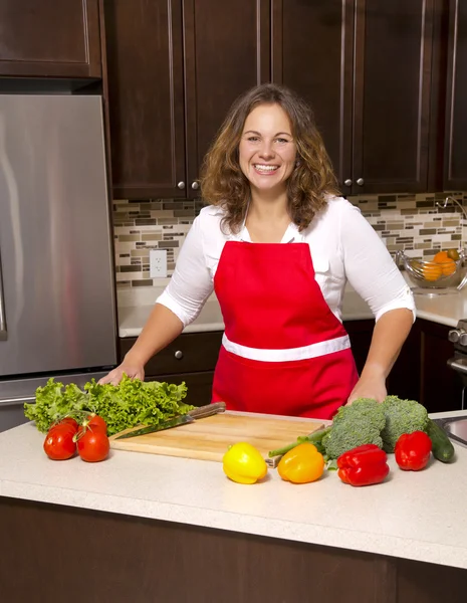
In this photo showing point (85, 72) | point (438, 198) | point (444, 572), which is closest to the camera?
point (444, 572)

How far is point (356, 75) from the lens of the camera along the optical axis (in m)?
3.63

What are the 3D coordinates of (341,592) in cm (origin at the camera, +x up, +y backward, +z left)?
(-50, -140, -19)

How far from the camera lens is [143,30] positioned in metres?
3.32

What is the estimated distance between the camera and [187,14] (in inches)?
132

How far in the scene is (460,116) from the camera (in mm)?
3748

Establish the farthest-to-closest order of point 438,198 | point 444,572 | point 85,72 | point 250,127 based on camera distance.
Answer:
point 438,198 → point 85,72 → point 250,127 → point 444,572

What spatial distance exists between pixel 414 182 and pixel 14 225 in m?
1.88

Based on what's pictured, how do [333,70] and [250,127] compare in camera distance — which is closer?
[250,127]

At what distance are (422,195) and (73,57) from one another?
203 cm

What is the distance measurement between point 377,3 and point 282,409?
210 centimetres

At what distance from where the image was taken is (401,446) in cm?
161

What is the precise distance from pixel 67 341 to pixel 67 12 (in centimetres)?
125

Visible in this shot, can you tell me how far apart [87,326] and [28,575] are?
157 cm

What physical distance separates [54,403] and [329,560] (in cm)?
74

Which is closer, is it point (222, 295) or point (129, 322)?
point (222, 295)

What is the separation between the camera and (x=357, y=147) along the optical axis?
3682 millimetres

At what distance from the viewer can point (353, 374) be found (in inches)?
96.9

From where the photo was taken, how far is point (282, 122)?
7.43 feet

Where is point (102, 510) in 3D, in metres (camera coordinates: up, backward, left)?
(-0.39, -1.52, 0.25)

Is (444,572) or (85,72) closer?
(444,572)

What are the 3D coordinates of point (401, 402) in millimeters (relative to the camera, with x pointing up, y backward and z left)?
(-213, -1712, -354)

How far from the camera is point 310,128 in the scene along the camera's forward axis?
7.54 ft
